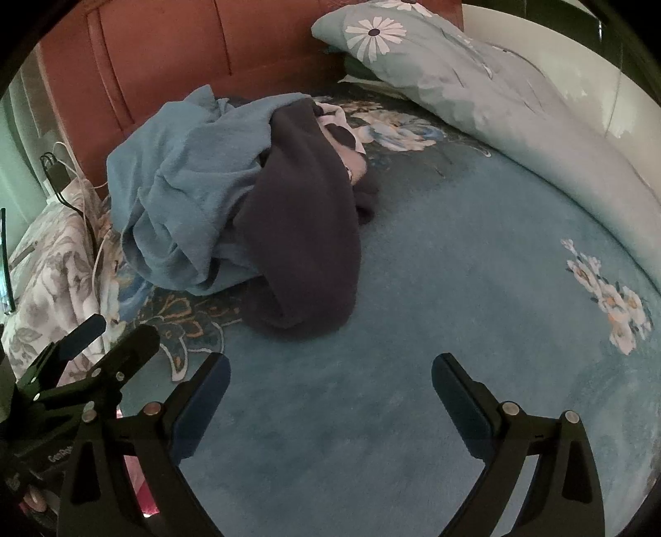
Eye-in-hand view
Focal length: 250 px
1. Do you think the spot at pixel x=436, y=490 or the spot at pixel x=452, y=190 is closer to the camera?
The spot at pixel x=436, y=490.
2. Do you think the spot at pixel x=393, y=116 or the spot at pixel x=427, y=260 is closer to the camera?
The spot at pixel x=427, y=260.
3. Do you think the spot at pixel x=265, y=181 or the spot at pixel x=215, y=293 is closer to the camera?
The spot at pixel x=265, y=181.
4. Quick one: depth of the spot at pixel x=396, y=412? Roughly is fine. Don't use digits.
Sixteen centimetres.
